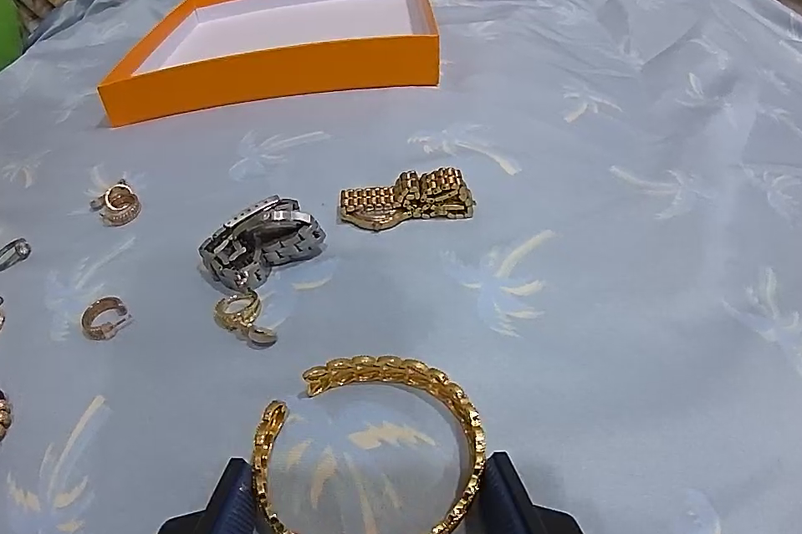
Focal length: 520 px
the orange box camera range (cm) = 33.5
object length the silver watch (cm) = 4.0
